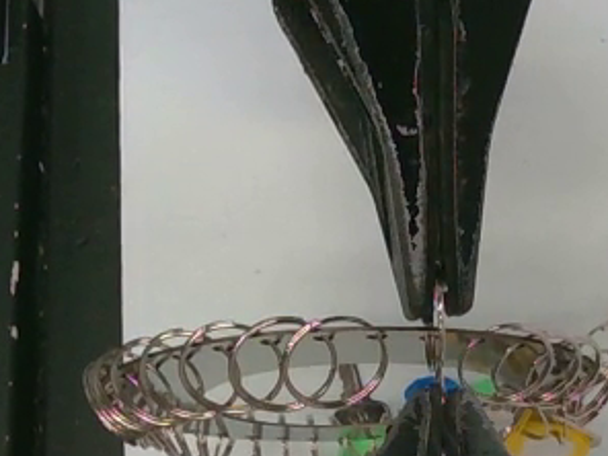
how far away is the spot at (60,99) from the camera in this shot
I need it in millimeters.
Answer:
414
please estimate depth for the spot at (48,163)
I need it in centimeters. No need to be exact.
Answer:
40
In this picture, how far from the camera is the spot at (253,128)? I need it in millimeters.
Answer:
395
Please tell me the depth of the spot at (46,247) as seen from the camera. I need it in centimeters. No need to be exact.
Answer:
38
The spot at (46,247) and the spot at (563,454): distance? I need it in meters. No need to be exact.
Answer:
0.24
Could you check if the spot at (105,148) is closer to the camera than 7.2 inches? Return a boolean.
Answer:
False
